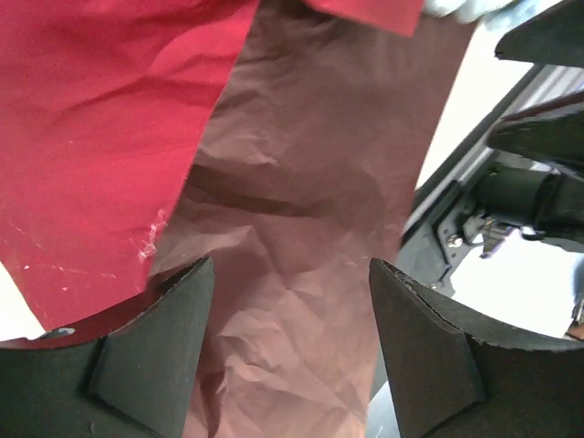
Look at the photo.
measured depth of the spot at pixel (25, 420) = 5.1 centimeters
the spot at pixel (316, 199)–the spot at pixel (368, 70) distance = 11.0 centimeters
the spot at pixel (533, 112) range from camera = 15.1 centimeters
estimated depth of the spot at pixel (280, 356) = 28.3 centimeters
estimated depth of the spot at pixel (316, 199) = 28.0 centimeters
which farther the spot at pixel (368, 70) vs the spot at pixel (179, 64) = the spot at pixel (368, 70)
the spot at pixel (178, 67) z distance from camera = 16.7 centimeters
